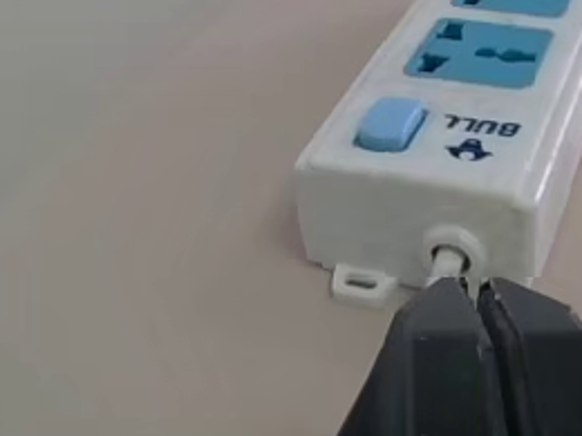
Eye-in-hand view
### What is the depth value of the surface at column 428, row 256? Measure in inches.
Approximately 7.2 inches.

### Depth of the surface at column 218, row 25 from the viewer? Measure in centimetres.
33.6 centimetres from the camera.

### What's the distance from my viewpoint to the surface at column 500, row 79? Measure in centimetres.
Somewhere near 20.4 centimetres.

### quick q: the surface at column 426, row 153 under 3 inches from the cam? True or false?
false

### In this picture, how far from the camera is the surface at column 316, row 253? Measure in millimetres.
Roughly 206 millimetres from the viewpoint.

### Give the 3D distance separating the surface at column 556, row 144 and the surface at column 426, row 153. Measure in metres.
That's roughly 0.030 metres.

